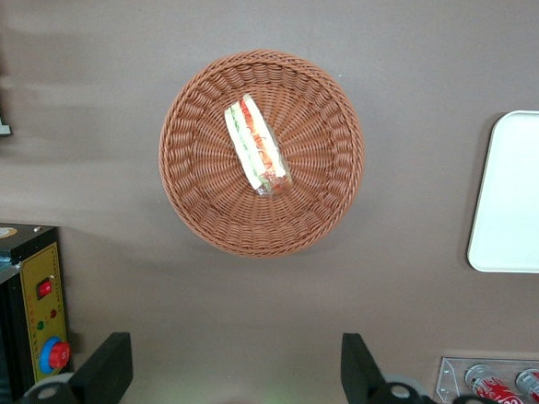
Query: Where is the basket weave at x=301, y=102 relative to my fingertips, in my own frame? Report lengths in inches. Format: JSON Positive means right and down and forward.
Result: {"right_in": 2.7, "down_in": -6.7, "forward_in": 15.7}
